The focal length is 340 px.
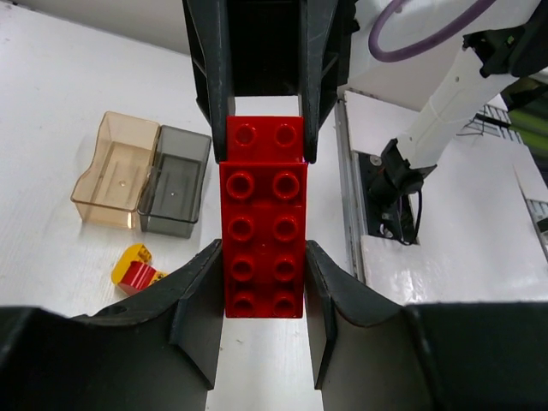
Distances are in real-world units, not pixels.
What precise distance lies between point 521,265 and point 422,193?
10.74 inches

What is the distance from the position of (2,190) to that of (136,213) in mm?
190

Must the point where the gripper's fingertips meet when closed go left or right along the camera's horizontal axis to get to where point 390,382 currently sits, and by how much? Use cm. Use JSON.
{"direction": "right", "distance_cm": 2.0}

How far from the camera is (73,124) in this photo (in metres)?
0.540

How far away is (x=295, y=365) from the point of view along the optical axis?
47.4cm

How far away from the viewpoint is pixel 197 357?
9.3 cm

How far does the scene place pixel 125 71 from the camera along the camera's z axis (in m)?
0.631

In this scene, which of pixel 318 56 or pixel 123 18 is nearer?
pixel 318 56

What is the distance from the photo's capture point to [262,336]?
477mm

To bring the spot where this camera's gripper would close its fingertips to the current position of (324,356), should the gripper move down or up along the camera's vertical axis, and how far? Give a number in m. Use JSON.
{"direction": "down", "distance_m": 0.018}

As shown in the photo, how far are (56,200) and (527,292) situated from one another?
89.4cm

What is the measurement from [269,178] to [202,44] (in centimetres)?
6.9

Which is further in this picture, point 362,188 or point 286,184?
point 362,188

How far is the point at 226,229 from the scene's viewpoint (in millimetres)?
127

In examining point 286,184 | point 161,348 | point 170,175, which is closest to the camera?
point 161,348

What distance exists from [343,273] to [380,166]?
66.4 cm

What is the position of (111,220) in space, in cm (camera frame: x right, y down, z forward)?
(-23.2, 1.4, 47.0)

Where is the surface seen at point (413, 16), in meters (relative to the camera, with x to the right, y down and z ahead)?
(0.116, -0.165, 0.283)

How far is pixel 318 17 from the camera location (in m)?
0.143

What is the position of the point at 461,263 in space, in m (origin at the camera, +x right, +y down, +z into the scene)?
(0.378, 0.108, 0.677)

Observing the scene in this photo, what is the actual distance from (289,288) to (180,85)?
627mm

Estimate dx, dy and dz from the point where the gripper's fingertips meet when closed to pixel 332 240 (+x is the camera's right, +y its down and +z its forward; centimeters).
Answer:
(10.7, 3.8, 45.4)

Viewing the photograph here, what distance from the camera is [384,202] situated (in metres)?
0.663

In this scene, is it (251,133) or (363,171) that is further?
(363,171)

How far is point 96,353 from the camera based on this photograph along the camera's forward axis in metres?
0.048

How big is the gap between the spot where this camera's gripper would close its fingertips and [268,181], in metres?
0.038

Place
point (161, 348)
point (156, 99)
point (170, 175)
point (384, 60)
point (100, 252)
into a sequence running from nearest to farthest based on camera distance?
point (161, 348) → point (384, 60) → point (100, 252) → point (170, 175) → point (156, 99)
